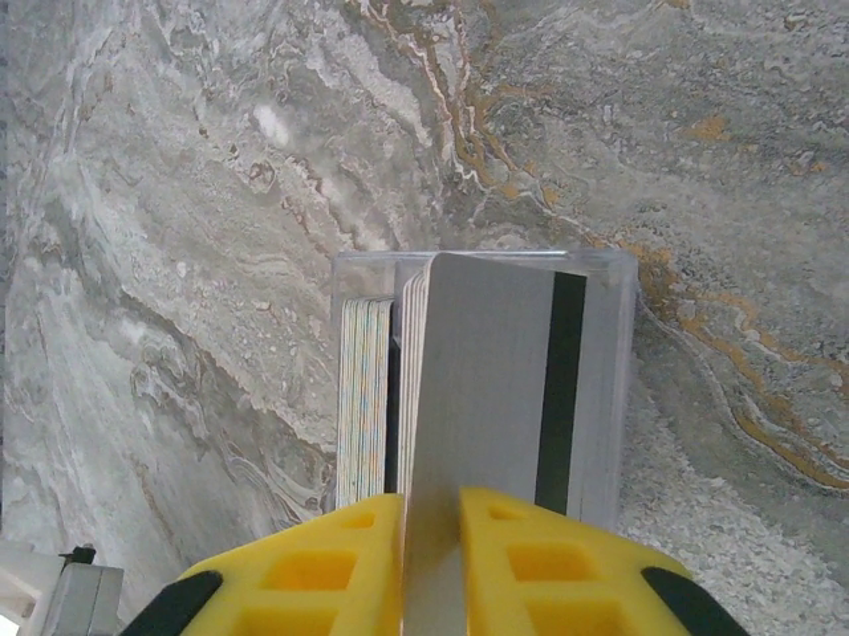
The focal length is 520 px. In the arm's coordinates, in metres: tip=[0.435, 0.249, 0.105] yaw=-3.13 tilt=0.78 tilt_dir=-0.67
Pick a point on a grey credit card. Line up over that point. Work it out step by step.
Grey credit card: at (484, 384)
Where the gripper would land: (432, 514)
Offset right in the image ≈ 0.005 m
Offset up in the image ≈ 0.023 m
Image right, in the arm's axes = (cos(yaw), sin(yaw)) = (cos(-3.13), sin(-3.13)) = (-1.000, -0.012)
Image up, in the arm's axes = (-sin(yaw), cos(yaw)) = (0.012, -1.000)
Move = offset right × image right + offset up × image up = 0.005 × (-1.000, -0.012) + 0.023 × (0.012, -1.000) = (-0.005, -0.023) m
Target = tip + move = (0.435, 0.249) + (-0.005, -0.023) = (0.430, 0.226) m
Length of the move = √((-0.005)² + (-0.023)²) = 0.024 m
Lined up before the move (within 0.02 m)? 0.024 ≥ 0.02, so no
